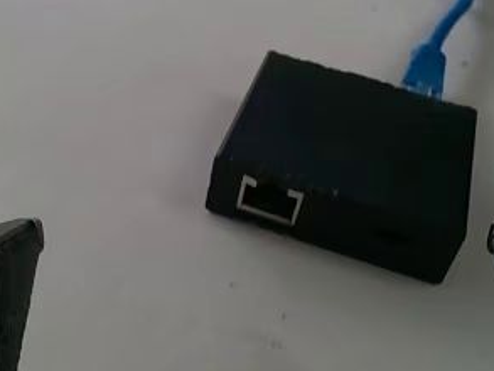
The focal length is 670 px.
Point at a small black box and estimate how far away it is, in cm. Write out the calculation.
Pixel: (346, 162)
Opposite edges: (232, 125), (467, 200)
Span in pixels = sqrt((467 - 232)^2 + (200 - 125)^2) = 247 px
Real span ≈ 5.4 cm
Depth = focal length * real span / span in pixels = 670 * 5.4 / 247 = 14.6 cm
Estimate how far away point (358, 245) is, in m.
0.149
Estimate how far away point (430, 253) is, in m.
0.144
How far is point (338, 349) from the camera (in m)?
0.133
